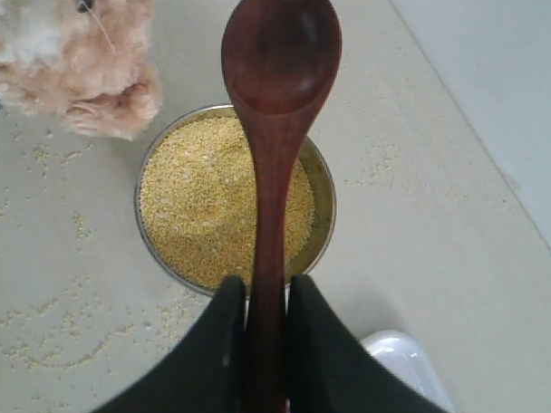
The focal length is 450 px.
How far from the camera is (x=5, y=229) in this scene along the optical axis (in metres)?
0.32

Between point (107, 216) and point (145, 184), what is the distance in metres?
0.07

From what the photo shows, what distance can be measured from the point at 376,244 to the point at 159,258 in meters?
0.19

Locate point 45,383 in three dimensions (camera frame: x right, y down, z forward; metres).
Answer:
(-0.152, 0.117, 0.302)

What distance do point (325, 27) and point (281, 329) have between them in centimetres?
7.8

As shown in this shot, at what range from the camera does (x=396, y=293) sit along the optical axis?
377 mm

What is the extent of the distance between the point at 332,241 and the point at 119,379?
18.9cm

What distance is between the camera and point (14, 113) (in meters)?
0.34

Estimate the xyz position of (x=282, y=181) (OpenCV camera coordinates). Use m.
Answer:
(0.002, -0.007, 0.116)

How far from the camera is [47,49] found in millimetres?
217

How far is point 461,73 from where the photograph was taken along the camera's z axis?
16.87 inches

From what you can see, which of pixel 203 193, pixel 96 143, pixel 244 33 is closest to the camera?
pixel 244 33

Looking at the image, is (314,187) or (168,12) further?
(168,12)

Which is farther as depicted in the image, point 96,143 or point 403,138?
point 403,138

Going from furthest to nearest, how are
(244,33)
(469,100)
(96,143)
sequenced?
(469,100) → (96,143) → (244,33)

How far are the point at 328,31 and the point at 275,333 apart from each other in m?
0.08

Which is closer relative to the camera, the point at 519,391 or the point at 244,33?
the point at 244,33

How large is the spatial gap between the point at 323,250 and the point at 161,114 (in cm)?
17.7

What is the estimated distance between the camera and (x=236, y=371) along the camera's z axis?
3.56 inches

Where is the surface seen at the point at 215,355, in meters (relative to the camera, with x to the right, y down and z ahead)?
(-0.011, 0.026, 0.080)

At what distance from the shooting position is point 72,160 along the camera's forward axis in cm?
34.2

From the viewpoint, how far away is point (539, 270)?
1.361 feet

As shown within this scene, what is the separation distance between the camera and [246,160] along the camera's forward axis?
330mm
